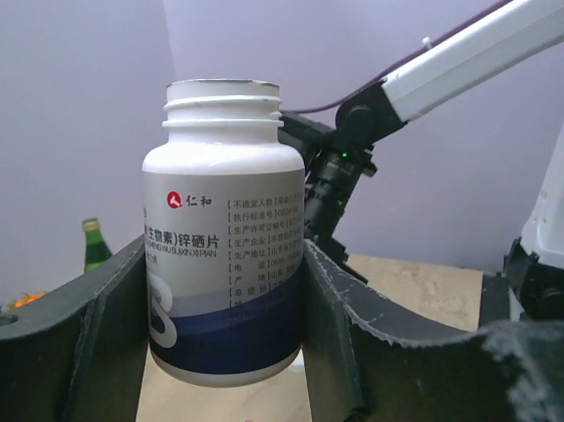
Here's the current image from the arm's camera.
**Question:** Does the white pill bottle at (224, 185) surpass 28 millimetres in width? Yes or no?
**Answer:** yes

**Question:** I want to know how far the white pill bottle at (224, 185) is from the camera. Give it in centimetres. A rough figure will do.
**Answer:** 10

